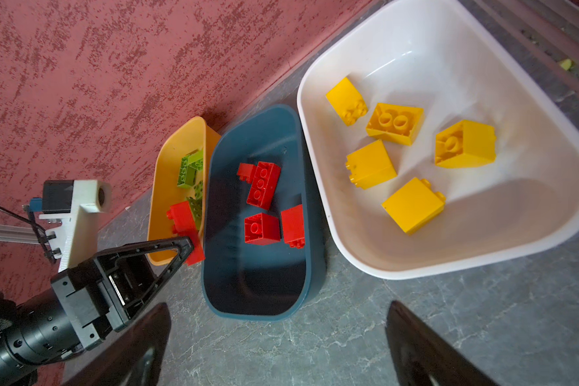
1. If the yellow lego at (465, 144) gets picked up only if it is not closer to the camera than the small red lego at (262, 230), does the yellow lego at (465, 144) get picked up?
No.
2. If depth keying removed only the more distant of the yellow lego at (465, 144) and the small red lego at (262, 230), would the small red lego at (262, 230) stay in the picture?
No.
